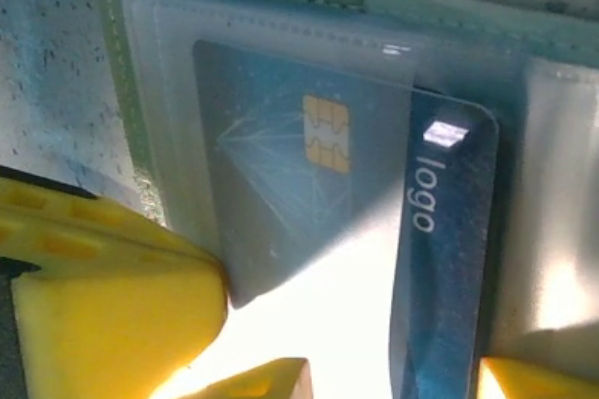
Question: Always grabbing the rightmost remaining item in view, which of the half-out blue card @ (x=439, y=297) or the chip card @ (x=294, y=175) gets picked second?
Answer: The chip card.

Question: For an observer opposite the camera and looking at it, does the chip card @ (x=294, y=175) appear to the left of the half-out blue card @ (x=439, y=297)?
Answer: No.

